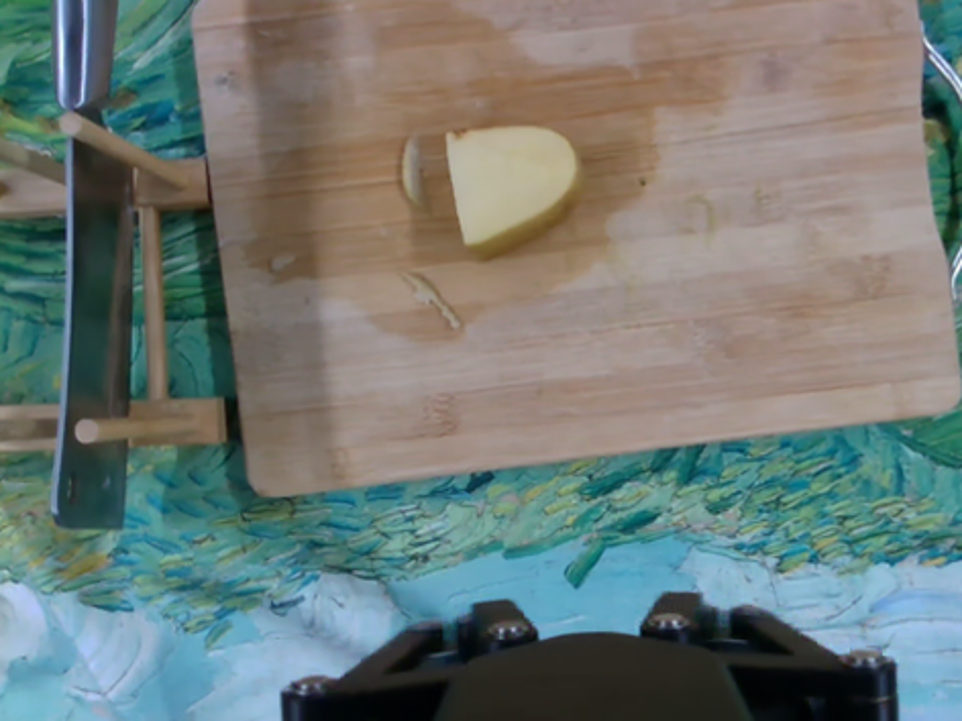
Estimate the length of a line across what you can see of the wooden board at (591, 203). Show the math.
Real size ≈ 32.6 cm
Endpoints: (221, 248), (923, 164)
Apparent size = √((923 − 221)² + (248 − 164)²) = 707 px
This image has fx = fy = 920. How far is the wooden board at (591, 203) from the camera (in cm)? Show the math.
Depth = focal length × real size / apparent size = 920 × 32.6 / 707 = 42.4 cm
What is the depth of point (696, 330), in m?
0.43
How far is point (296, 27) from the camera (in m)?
0.43
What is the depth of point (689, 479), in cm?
44.2
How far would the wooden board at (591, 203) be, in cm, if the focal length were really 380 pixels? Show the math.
Depth = focal length × real size / apparent size = 380 × 32.6 / 707 = 17.5 cm
